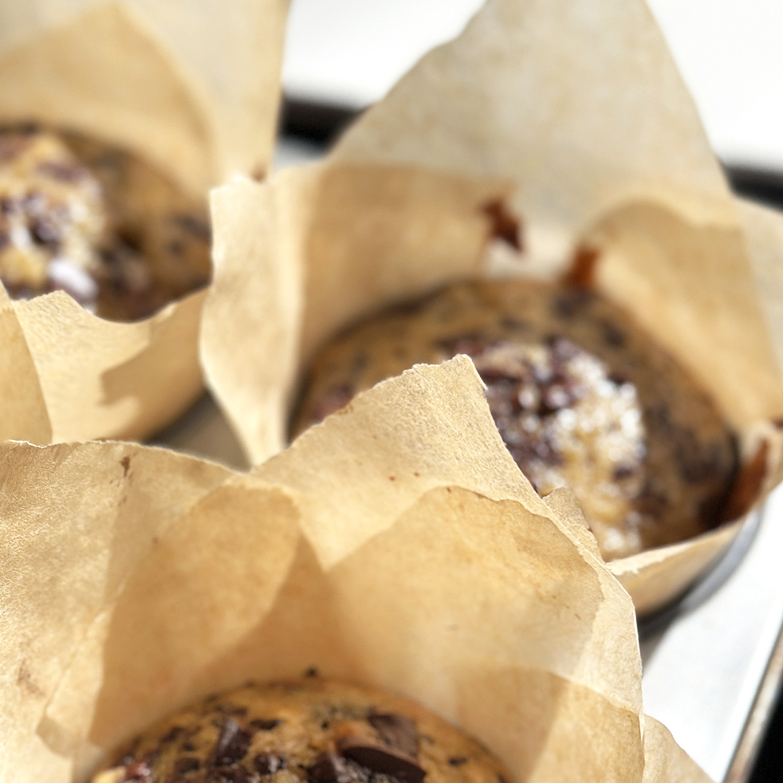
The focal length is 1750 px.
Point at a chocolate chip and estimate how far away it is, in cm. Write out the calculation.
Pixel: (383, 761)
Edges: (338, 741), (422, 780)
Size in pixels = √((422 − 338)² + (780 − 741)²) = 93 px
True size ≈ 1.2 cm
Depth = focal length × true size / size in pixels = 1750 × 1.2 / 93 = 22.6 cm
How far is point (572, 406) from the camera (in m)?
0.277
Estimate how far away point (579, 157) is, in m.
0.288
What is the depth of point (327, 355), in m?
0.298
